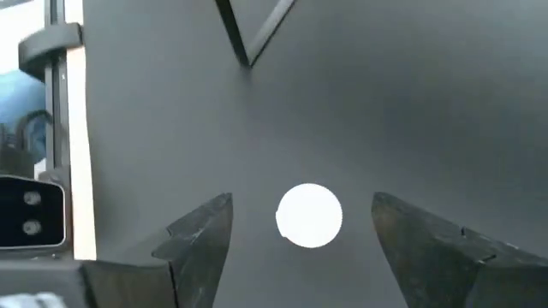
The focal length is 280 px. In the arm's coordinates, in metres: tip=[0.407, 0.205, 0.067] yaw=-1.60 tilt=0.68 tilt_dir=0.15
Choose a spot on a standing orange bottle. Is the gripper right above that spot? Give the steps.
Standing orange bottle: at (309, 216)
Going straight down, the gripper lands at: (302, 205)
Error right in the image ≈ 0.003 m
Error up in the image ≈ -0.005 m
Image right, in the arm's axes = (cos(yaw), sin(yaw)) = (cos(-1.60), sin(-1.60)) = (-0.029, -1.000)
Image up, in the arm's axes = (-sin(yaw), cos(yaw)) = (1.000, -0.029)
Move = error right × image right + error up × image up = 0.003 × (-0.029, -1.000) + (-0.005) × (1.000, -0.029) = (-0.005, -0.003) m
Goal = tip + move = (0.407, 0.205) + (-0.005, -0.003) = (0.402, 0.202) m
Length of the move = √((-0.005)² + (-0.003)²) = 0.006 m
Lined up (within 0.02 m)? 0.006 < 0.02, so yes
